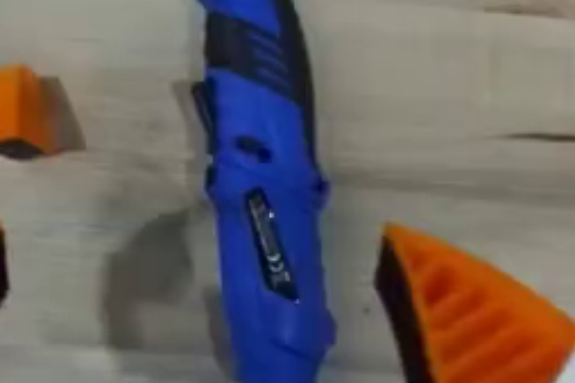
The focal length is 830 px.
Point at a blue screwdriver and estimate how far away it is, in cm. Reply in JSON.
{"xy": [265, 186], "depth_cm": 37.1}
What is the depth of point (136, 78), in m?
0.414
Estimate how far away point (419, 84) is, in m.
0.410
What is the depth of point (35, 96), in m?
0.385
